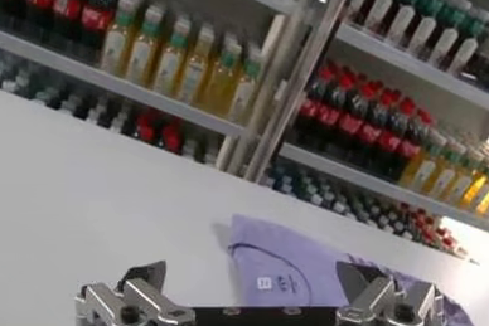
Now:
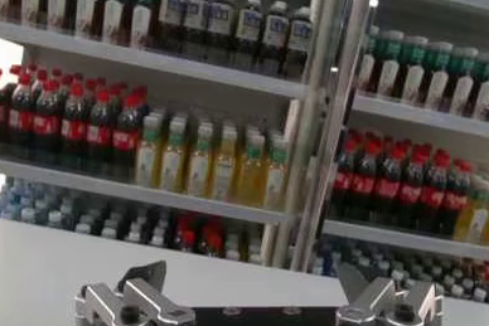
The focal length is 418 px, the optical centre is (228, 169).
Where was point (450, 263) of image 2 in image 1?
[388, 206]
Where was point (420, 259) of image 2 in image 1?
[362, 197]
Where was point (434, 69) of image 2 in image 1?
[424, 14]
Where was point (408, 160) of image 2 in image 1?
[376, 101]
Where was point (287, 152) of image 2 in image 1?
[262, 68]
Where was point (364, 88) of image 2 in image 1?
[352, 18]
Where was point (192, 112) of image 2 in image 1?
[171, 5]
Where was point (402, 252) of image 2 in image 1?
[349, 187]
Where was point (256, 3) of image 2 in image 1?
out of view
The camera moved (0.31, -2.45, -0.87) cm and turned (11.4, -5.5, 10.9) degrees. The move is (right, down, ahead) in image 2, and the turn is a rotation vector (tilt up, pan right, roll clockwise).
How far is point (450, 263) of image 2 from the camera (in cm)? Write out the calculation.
In image 1: (388, 206)
Lens distortion: small
Corrected for the turn = (388, 206) rotated by (-11.4, 5.5, -10.9) degrees = (455, 258)
Disparity in x = 455 - 450 = 5 px, too small to triangulate
Depth by eye ~ 145.0 cm
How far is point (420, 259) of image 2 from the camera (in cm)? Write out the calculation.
In image 1: (362, 197)
Lens distortion: small
Corrected for the turn = (362, 197) rotated by (-11.4, 5.5, -10.9) degrees = (424, 253)
Disparity in y = 253 - 259 = -6 px, too small to triangulate
Depth by eye ~ 144.8 cm
